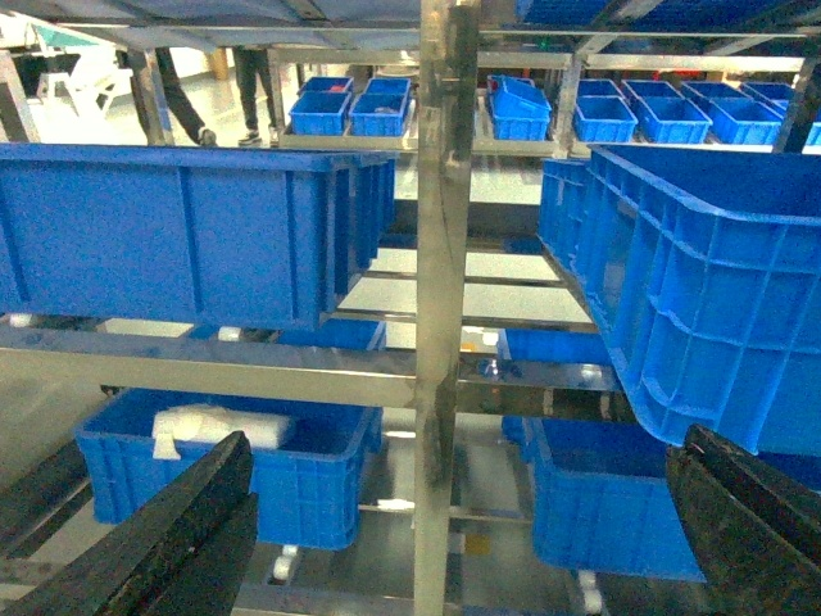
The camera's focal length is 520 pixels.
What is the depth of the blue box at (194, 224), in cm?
52.3
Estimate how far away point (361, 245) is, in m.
0.689
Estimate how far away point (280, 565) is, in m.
0.774
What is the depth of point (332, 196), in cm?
51.6
